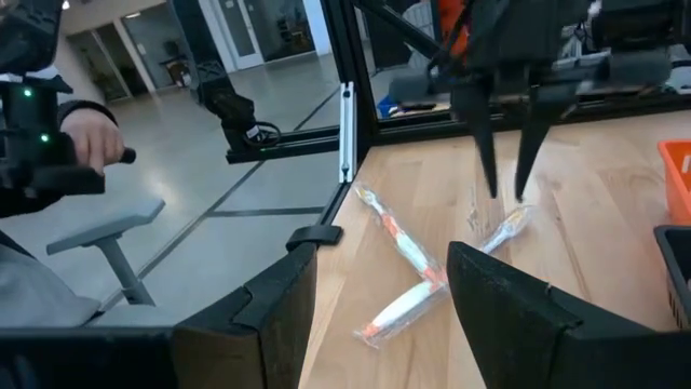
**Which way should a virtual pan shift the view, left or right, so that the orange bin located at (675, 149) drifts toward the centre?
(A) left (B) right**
B

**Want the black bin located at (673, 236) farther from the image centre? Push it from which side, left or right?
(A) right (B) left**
B

